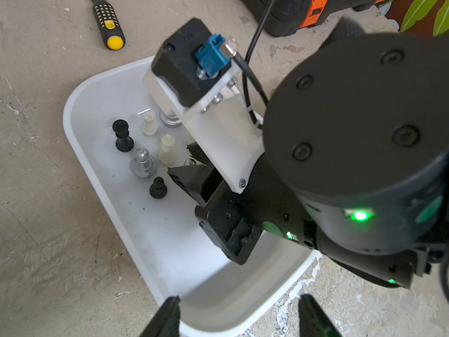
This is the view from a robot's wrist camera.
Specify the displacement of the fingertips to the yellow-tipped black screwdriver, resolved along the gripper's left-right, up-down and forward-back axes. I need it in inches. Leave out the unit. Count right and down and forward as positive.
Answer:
-6.2, -3.2, 11.1
